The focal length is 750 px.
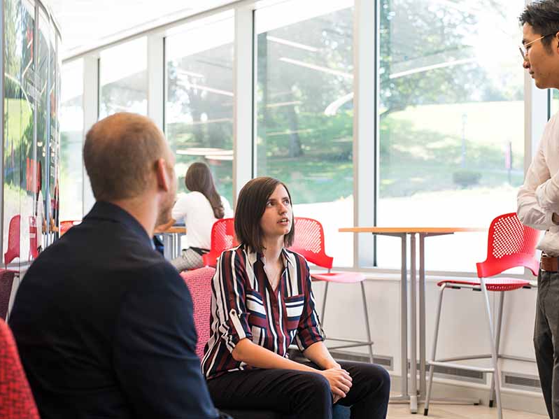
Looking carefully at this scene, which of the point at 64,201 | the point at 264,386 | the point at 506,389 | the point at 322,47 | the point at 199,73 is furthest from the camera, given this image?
the point at 64,201

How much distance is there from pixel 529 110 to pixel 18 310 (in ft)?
14.2

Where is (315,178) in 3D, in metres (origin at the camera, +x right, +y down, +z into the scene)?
(0.32, -0.28, 6.79)

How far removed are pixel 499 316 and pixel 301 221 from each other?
1547mm

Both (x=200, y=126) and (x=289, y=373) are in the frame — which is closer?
(x=289, y=373)

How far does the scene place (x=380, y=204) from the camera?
20.5ft

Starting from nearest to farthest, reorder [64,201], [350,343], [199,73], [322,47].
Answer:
[350,343], [322,47], [199,73], [64,201]

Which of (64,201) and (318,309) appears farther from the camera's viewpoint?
(64,201)

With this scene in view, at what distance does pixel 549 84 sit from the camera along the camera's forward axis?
2220 millimetres

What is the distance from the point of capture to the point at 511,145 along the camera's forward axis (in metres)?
5.39

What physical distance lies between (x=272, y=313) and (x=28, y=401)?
152cm

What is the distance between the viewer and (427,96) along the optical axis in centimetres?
592

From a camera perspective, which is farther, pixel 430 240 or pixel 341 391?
pixel 430 240

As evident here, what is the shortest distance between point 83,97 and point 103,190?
337 inches

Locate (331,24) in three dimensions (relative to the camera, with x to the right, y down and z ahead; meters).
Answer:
(0.46, -1.65, 6.70)

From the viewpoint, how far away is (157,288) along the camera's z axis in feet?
4.02

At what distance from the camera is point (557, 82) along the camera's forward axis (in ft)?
7.21

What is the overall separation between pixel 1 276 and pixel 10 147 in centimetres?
44

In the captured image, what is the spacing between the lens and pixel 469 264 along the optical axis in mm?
5533

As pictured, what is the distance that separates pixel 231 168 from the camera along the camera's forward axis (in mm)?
7555

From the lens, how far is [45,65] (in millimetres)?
3290

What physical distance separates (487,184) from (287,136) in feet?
7.18

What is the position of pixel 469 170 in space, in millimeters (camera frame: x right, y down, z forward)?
(1440, -296, 5665)
